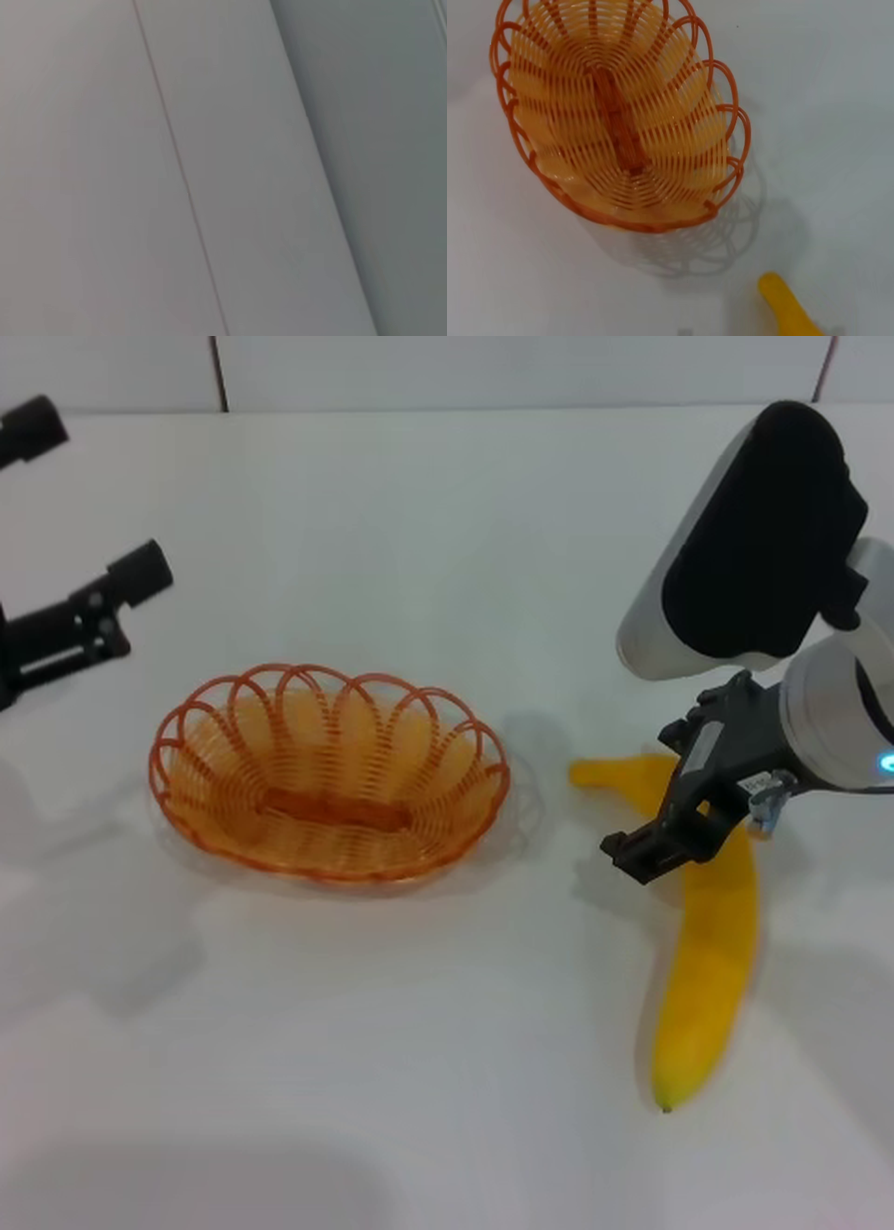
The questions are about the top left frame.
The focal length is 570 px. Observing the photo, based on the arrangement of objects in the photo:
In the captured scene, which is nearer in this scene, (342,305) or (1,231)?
(1,231)

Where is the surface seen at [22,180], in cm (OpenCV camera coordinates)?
(-17.4, 1.1, 50.4)

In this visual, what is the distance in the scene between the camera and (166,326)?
1.917ft

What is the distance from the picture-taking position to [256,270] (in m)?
0.74

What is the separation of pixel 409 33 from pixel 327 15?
15.3cm

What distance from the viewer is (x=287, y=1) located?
1046 millimetres

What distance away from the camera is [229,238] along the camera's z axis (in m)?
0.71

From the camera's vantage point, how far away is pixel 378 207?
0.96 meters

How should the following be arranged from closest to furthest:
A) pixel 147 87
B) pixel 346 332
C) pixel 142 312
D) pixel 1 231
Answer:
pixel 1 231, pixel 142 312, pixel 147 87, pixel 346 332

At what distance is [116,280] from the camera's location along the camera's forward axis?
1.813ft

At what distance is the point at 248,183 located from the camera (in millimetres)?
786

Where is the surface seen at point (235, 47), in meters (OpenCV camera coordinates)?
(0.019, -0.185, 0.879)

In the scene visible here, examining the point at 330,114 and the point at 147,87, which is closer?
the point at 147,87

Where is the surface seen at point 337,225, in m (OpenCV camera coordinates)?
(0.196, 0.098, 0.976)

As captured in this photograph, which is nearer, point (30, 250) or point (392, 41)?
point (30, 250)

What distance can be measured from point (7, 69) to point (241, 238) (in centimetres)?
34.9

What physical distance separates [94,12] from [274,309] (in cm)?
42.4

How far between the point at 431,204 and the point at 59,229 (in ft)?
2.02

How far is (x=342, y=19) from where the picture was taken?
3.206 ft

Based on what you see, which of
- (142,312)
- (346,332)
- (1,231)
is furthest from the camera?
(346,332)

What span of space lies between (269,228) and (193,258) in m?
0.18

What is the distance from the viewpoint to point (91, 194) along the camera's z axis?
1.835 ft

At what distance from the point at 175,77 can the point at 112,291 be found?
301mm
